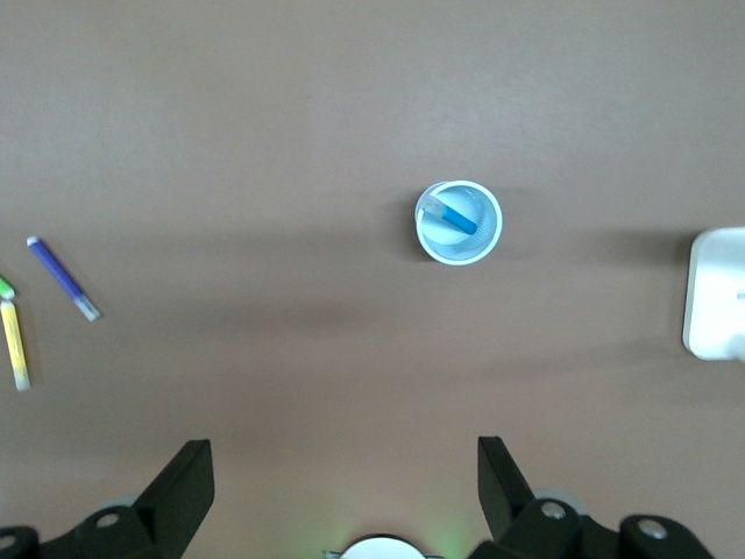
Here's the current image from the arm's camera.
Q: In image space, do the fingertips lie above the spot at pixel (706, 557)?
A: yes
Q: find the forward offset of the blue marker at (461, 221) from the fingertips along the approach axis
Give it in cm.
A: about 40.7 cm
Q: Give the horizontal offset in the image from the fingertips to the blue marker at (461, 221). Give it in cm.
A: right: 12.1 cm
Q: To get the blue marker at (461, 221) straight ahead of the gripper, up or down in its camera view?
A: up
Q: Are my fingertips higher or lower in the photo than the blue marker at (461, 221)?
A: lower
